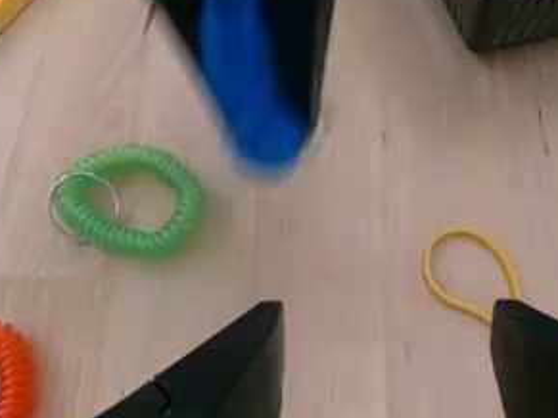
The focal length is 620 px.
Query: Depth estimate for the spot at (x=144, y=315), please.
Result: 21.6 centimeters
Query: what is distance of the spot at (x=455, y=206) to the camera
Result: 23.0 centimeters
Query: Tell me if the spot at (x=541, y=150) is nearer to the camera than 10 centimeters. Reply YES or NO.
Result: NO
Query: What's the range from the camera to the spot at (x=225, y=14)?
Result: 11.3 centimeters
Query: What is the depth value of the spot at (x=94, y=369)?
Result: 20.9 centimeters
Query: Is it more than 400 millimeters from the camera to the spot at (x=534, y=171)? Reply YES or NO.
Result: NO
